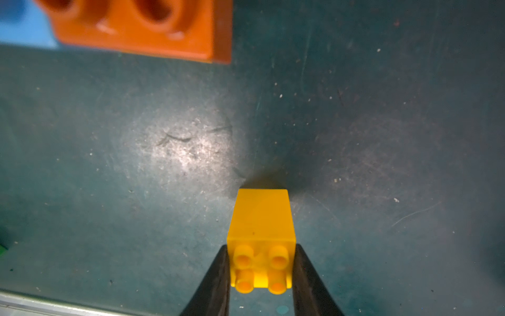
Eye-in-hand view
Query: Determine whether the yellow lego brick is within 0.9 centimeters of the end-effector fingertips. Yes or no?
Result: no
